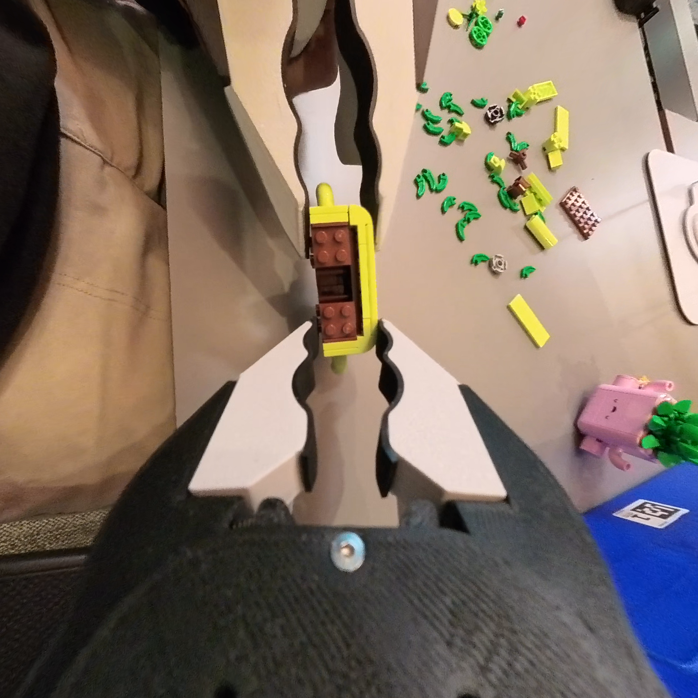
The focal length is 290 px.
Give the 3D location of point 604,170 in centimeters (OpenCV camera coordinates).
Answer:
(28.9, -20.2, 33.1)

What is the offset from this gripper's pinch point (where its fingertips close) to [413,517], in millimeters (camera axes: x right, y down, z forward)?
(13, 48, -95)

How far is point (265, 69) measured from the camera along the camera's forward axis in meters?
0.103

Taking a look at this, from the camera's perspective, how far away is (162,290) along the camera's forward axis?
207 millimetres

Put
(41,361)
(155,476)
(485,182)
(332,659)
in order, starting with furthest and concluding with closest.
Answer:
1. (485,182)
2. (41,361)
3. (155,476)
4. (332,659)

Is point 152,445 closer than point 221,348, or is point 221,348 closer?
point 221,348

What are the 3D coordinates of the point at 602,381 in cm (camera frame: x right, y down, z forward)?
(24.3, 3.2, 28.0)

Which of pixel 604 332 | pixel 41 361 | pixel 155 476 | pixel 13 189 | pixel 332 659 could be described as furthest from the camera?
pixel 604 332

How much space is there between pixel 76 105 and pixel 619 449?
44.7cm

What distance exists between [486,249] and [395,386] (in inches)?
8.24

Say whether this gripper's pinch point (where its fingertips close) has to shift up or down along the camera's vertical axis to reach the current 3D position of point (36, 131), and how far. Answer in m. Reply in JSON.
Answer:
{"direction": "up", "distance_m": 0.093}

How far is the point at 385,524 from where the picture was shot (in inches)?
7.39

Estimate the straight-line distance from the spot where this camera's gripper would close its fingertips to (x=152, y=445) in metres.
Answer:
0.160

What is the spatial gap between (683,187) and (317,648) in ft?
2.013

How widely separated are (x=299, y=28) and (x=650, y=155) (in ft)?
1.536

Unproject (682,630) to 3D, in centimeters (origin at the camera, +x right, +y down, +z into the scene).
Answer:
(14.9, 12.5, 13.1)

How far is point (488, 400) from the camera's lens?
0.230m

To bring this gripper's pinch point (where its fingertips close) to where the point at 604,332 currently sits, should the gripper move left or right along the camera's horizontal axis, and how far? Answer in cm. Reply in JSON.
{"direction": "right", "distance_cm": 25.4}

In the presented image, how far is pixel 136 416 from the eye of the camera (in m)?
0.190

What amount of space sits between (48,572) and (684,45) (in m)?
0.941

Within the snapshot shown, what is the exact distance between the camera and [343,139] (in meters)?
0.161

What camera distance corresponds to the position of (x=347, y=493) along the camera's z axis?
0.182 metres

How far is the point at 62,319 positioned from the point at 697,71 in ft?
2.870

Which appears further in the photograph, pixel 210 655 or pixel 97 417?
pixel 97 417

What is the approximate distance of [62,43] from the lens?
0.616 feet

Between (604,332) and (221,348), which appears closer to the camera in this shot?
(221,348)

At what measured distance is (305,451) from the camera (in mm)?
72
